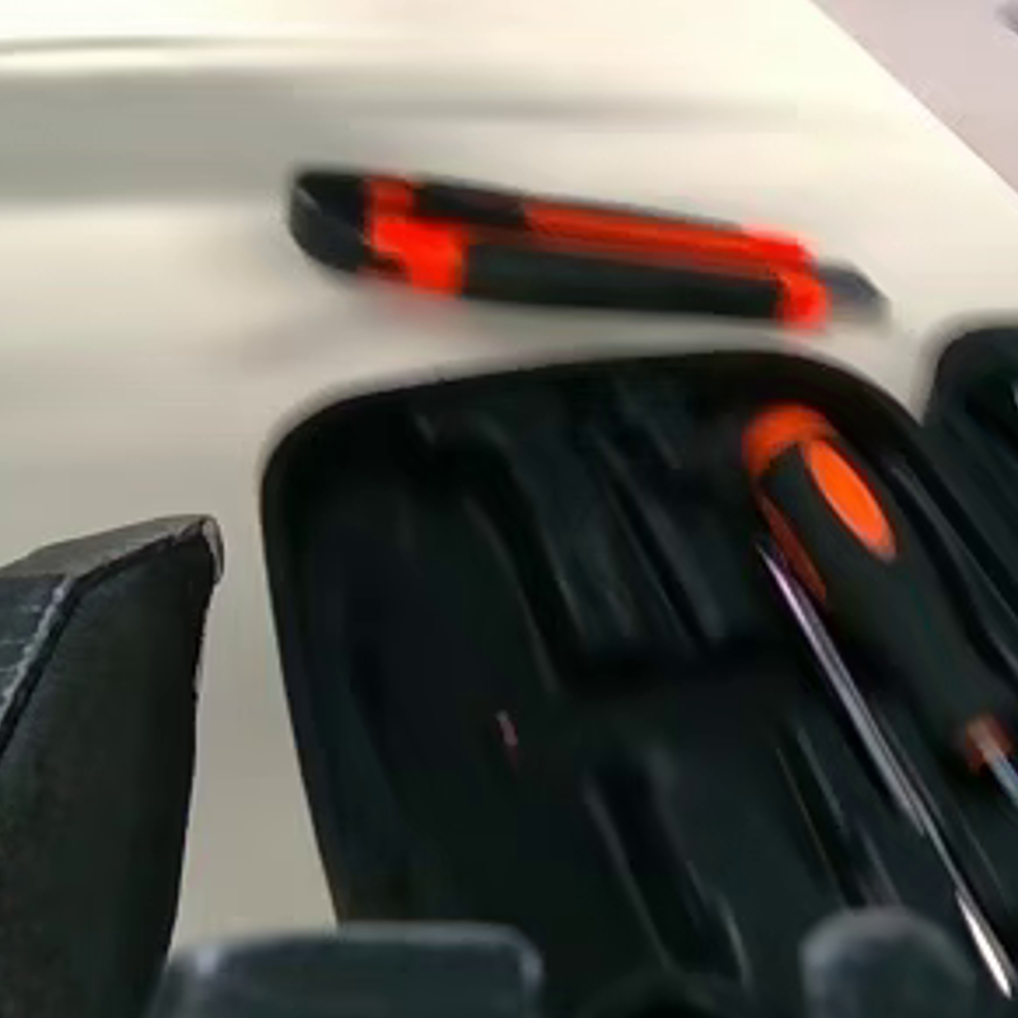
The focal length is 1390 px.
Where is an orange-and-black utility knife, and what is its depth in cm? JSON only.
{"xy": [428, 236], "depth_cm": 34.1}
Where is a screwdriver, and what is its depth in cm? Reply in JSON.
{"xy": [841, 533], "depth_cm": 27.5}
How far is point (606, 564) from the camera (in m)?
0.268
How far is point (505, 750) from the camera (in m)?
0.240
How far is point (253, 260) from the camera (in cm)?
35.4
